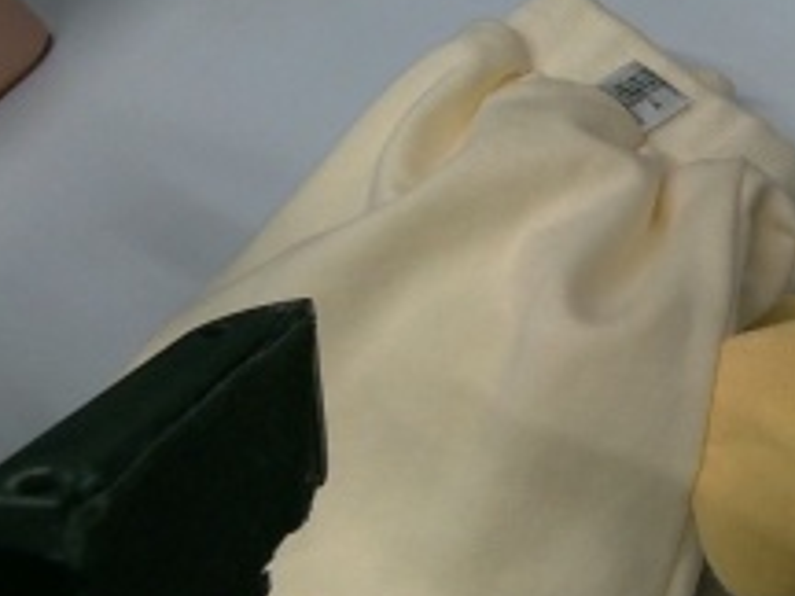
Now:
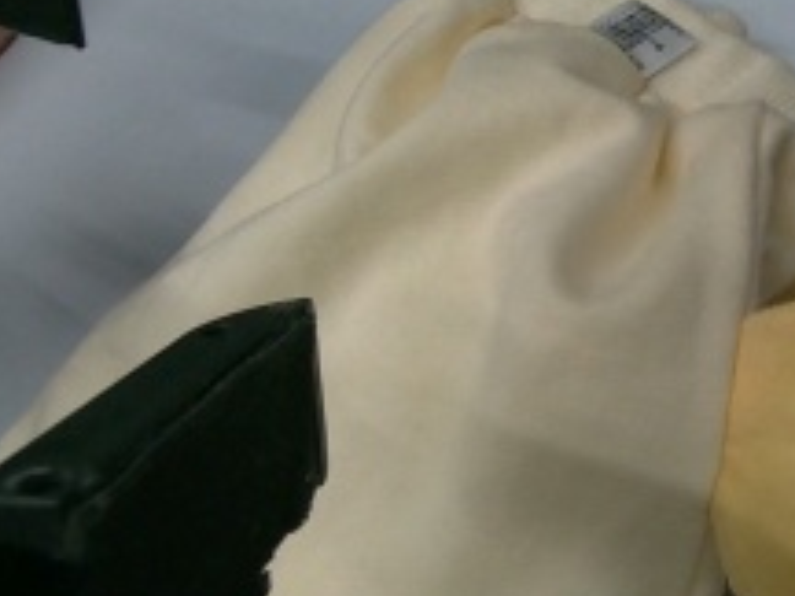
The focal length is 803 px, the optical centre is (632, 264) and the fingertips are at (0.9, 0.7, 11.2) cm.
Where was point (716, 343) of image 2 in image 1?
[701, 360]
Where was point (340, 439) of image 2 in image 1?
[373, 436]
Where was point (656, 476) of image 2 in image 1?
[650, 466]
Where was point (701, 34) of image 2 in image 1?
[693, 95]
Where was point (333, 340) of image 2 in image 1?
[370, 351]
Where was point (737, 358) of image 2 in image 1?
[718, 373]
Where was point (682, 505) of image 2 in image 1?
[670, 492]
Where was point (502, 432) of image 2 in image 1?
[521, 429]
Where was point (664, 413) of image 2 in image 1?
[657, 416]
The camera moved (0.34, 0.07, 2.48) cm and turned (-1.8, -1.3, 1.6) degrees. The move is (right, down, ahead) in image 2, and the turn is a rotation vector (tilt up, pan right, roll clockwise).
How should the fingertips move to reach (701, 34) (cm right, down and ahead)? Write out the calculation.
Same point in image 1: (693, 95)
Lens distortion: small
Without the rotation = (693, 95) rotated by (1.8, 1.3, -1.6) degrees = (707, 66)
Parallax in y = 66 − 34 = 32 px
Pixels from centre = 66 − 264 = -198 px
Depth = (focal length × move down − pixels from centre × move ahead) ÷ parallax = (803 × 0.07 − (-198) × 2.48) ÷ 32 = (56.21 − (-491.04)) ÷ 32 = 547.25 ÷ 32 = 17.1 cm
Right of the camera = (x − centre x) × depth ÷ focal length = (701 − 632) × 17.1 ÷ 803 = 1.5 cm
Down from the camera = (y − centre y) × depth ÷ focal length = (34 − 264) × 17.1 ÷ 803 = -4.9 cm
From the fingertips = (right, down, depth) − fingertips = (1.5, -4.9, 17.1) − (0.9, 0.7, 11.2) = (0.6, -5.6, 5.9) cm
Is that point where the fingertips would close? no
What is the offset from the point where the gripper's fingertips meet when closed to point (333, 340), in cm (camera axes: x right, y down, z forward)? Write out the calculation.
Same point in image 1: (370, 351)
Lens distortion: small
Without the rotation = (370, 351) rotated by (1.8, 1.3, -1.6) degrees = (393, 332)
Parallax in x = 393 − 333 = 60 px
Pixels from centre = 393 − 632 = -239 px
Depth = (focal length × move right − pixels from centre × move ahead) ÷ parallax = (803 × 0.34 − (-239) × 2.48) ÷ 60 = (273.02 − (-592.72)) ÷ 60 = 865.74 ÷ 60 = 14.4 cm
Right of the camera = (x − centre x) × depth ÷ focal length = (333 − 632) × 14.4 ÷ 803 = -5.4 cm
Down from the camera = (y − centre y) × depth ÷ focal length = (340 − 264) × 14.4 ÷ 803 = 1.4 cm
From the fingertips = (right, down, depth) − fingertips = (-5.4, 1.4, 14.4) − (0.9, 0.7, 11.2) = (-6.3, 0.7, 3.2) cm
Is that point where the fingertips would close? no
